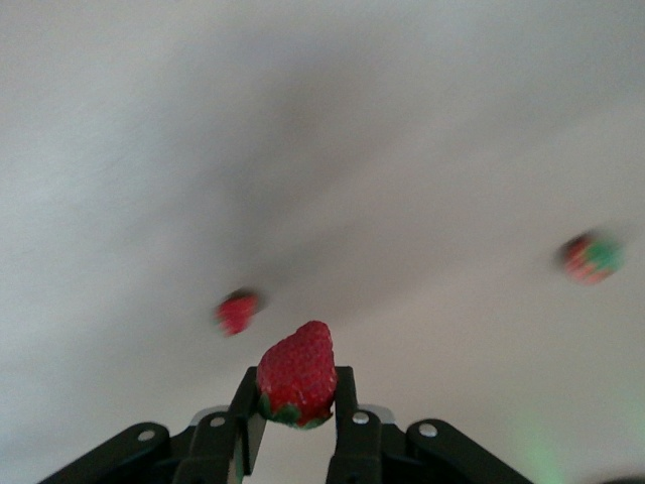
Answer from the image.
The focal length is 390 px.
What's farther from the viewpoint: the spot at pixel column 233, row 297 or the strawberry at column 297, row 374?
the spot at pixel column 233, row 297
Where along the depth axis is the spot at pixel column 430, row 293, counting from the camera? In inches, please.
approximately 13.3 in
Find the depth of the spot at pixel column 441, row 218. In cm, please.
approximately 29.5 cm
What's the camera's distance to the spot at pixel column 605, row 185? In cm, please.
approximately 27.4 cm
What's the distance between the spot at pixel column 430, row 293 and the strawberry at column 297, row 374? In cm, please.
approximately 22.6 cm
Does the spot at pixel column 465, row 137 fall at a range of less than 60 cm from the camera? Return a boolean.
true
